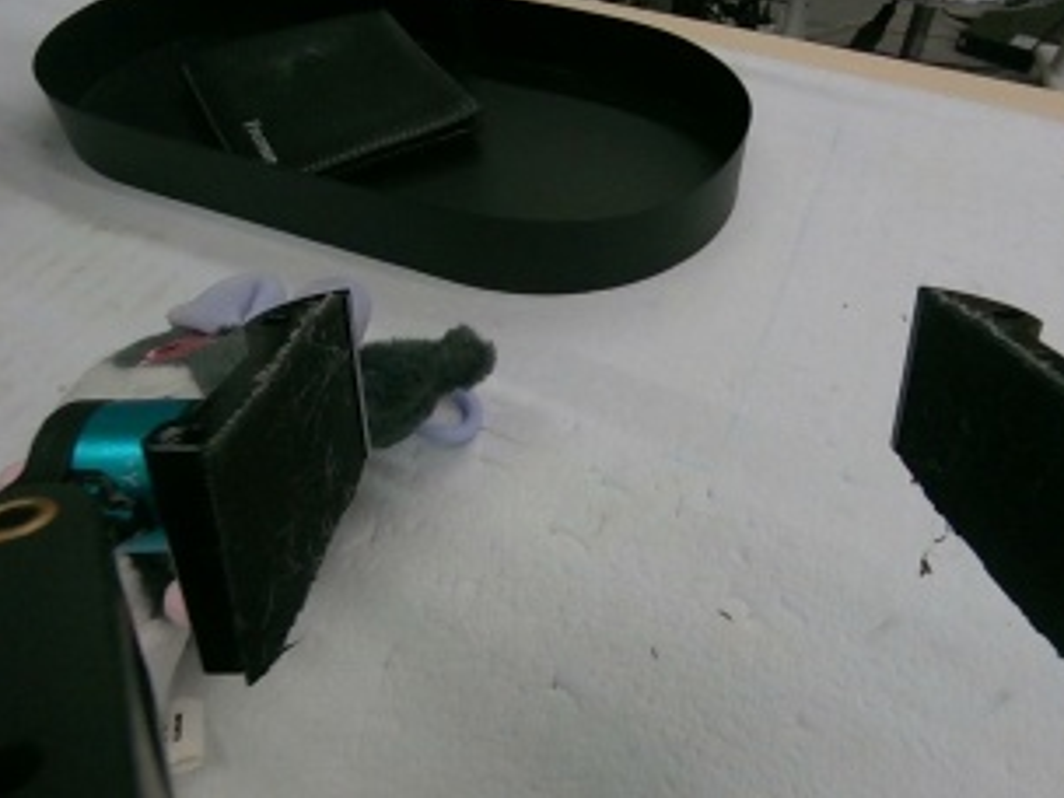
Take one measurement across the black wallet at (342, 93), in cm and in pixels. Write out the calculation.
Actual size ≈ 9.5 cm
Opposite edges: (207, 122), (444, 73)
Size in pixels = √((444 - 207)² + (122 - 73)²) = 242 px
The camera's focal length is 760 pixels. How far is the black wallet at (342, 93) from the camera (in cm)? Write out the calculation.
Distance = focal length · actual size / size in pixels = 760 · 9.5 / 242 = 29.8 cm
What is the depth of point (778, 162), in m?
0.308
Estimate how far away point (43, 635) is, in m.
0.054
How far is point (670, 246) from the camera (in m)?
0.253
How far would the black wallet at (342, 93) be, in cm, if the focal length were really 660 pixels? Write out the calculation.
Distance = focal length · actual size / size in pixels = 660 · 9.5 / 242 = 25.9 cm
